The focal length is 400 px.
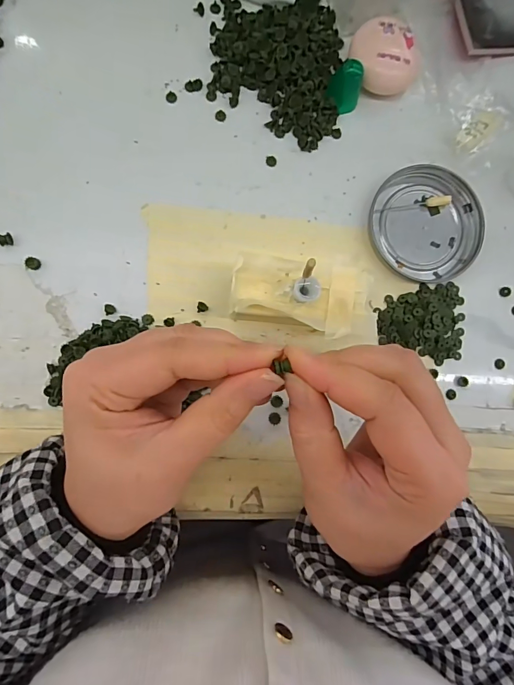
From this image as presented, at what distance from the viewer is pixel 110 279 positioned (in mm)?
257

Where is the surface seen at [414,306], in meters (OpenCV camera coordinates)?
(0.106, -0.024, 0.272)

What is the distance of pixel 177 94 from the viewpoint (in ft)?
0.88

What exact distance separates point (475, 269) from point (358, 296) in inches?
4.03

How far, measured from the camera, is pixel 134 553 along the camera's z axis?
193mm

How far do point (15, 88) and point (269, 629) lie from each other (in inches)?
14.06

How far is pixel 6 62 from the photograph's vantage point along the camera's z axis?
10.12 inches

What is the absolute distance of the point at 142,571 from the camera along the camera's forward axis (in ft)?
0.61

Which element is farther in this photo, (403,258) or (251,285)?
(403,258)

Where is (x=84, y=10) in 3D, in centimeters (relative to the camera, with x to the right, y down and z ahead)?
(-11.4, -22.0, 26.5)

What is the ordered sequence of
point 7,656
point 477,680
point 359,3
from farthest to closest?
point 359,3
point 477,680
point 7,656

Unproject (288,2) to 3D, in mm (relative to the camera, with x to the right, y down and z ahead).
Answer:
(21, -231, 273)

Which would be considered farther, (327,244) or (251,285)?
(327,244)

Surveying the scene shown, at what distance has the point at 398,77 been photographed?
0.27 m

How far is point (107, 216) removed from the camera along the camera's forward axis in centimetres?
25.9

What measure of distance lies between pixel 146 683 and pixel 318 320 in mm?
191

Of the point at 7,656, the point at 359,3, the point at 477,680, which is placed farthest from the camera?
the point at 359,3

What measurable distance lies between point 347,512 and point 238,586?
0.12m

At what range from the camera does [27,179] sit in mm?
255

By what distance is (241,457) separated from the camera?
261mm

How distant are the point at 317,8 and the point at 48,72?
18.6cm

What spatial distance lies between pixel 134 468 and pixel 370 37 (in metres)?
0.30
